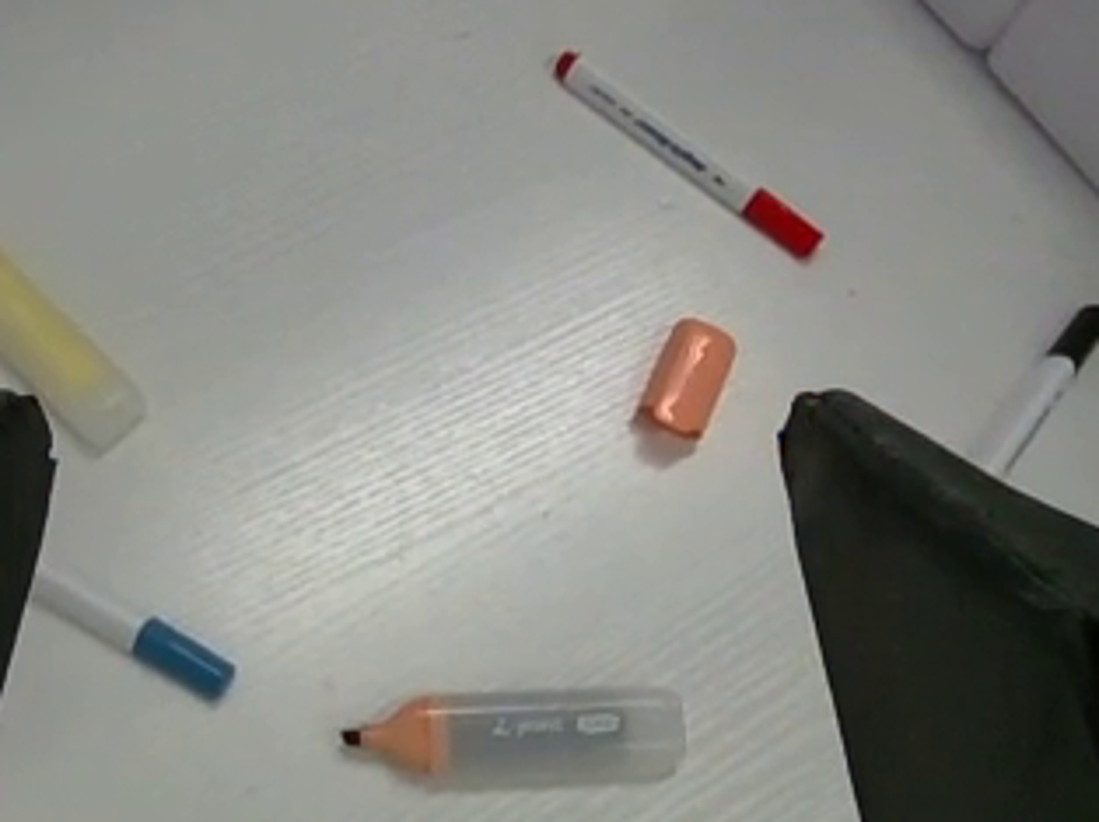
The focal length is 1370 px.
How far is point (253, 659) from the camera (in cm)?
41.4
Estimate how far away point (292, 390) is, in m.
0.46
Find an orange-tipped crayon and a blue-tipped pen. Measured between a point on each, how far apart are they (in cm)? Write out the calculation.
Orange-tipped crayon: at (509, 732), depth: about 40.3 cm
Blue-tipped pen: at (134, 634), depth: about 40.7 cm
Difference in the image plane: about 11.5 cm
Depth difference = 40.7 - 40.3 = 0.4 cm
Straight-line distance = sqrt(difference in the image plane^2 + depth difference^2) = sqrt(11.5^2 + 0.4^2) = 11.5 cm
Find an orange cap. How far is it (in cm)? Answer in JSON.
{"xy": [684, 379], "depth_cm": 46.4}
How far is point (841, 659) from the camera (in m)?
0.13
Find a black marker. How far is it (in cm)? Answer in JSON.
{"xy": [1041, 393], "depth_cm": 48.6}
